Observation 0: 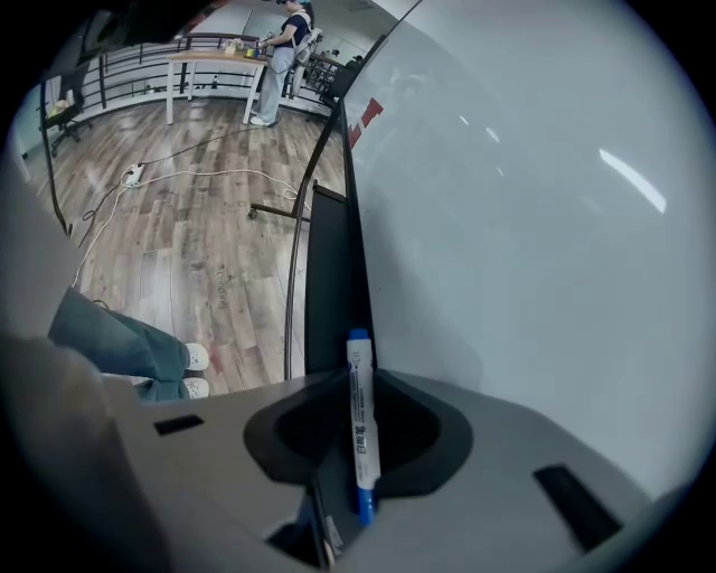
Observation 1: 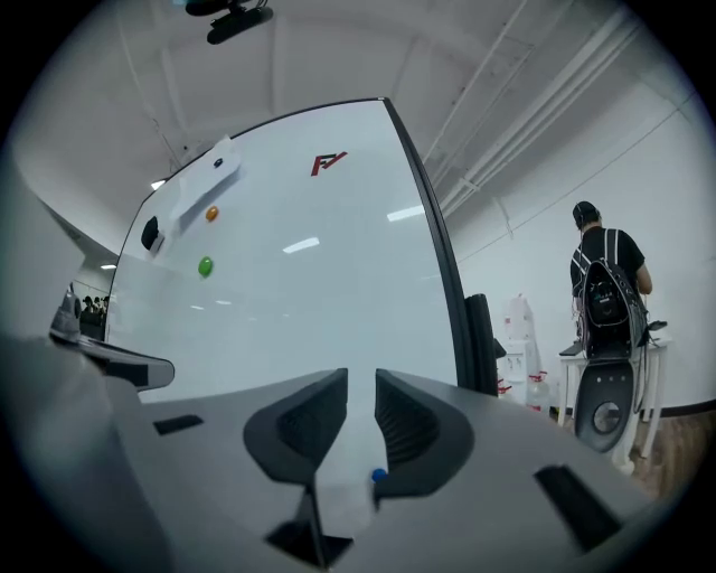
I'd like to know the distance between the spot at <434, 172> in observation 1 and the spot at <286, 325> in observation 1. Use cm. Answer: ~318.1 cm.
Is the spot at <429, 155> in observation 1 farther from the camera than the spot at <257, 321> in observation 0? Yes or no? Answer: Yes.
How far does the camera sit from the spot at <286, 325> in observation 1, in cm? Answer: ~17.7 cm.
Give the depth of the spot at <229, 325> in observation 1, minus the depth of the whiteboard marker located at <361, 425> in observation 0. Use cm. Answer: 9.3 cm.
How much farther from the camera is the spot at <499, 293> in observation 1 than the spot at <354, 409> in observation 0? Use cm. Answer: 179.9 cm.
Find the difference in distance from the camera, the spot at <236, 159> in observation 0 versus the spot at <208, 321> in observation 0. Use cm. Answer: ~41.4 cm.
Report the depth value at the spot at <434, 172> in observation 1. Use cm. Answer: ~236.2 cm.
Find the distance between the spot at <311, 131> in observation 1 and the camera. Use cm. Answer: ~29.7 cm.
